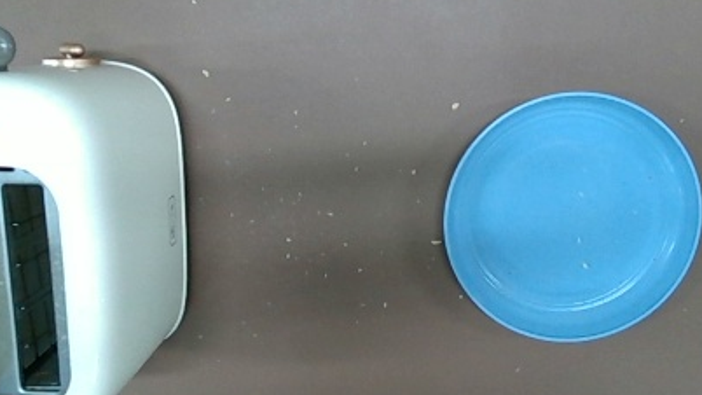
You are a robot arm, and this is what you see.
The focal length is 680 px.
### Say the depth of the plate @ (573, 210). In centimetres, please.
Looks like 53.7 centimetres.

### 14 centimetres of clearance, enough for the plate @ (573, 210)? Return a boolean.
false

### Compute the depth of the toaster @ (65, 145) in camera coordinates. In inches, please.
The camera is 15.0 inches from the toaster @ (65, 145).

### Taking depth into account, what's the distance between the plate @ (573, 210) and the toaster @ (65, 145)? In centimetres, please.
My estimate is 36.9 centimetres.

